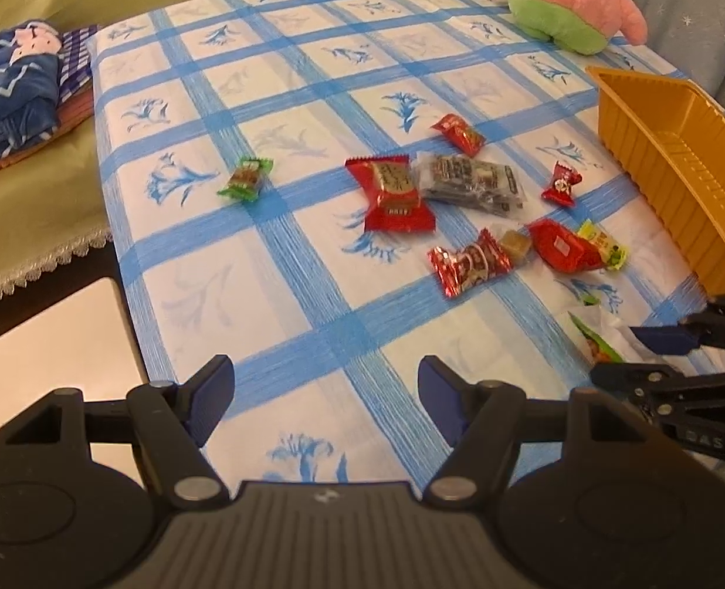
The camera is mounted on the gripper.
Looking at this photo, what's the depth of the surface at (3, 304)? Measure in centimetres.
96.7 cm
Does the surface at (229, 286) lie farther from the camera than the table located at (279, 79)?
no
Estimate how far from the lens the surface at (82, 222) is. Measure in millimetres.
972 mm
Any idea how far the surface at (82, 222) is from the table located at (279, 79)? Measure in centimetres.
86.6 cm
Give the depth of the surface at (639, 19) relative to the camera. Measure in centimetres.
43.7 cm
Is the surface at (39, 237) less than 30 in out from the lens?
no
